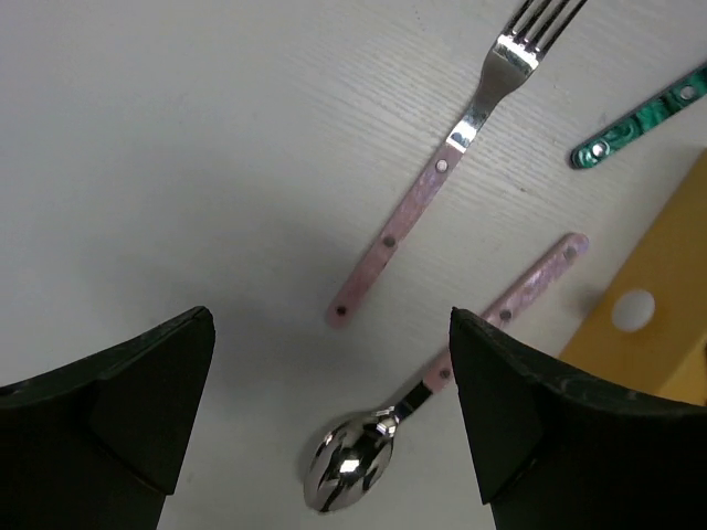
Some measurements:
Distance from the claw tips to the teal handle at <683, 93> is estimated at 206 millimeters.
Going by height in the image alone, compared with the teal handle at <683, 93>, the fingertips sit lower.
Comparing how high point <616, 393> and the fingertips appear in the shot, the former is lower.
